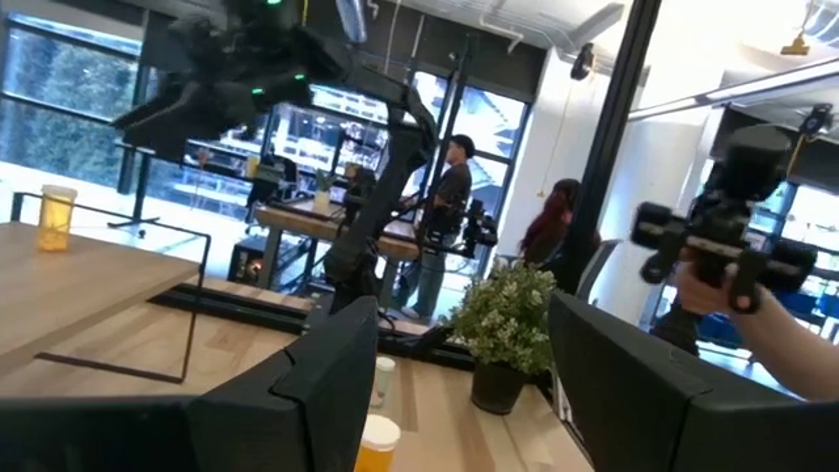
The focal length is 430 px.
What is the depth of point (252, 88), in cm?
41.7
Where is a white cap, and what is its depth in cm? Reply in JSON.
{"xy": [380, 438], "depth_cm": 38.2}
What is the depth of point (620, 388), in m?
0.074
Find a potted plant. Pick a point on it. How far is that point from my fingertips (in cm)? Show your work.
Where the fingertips would meet: pixel (463, 314), depth ≈ 11.0 cm
Potted plant: pixel (500, 320), depth ≈ 55.8 cm
Forward = object depth - fingertip depth = 55.8 - 11.0 = 44.8 cm
Right of the fingertips ≈ 9.0 cm
Down from the fingertips ≈ 8.7 cm
Straight-line distance = sqrt(forward^2 + right^2 + down^2) = sqrt(44.8^2 + 9.0^2 + 8.7^2) = 46.5 cm
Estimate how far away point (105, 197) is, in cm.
377.8
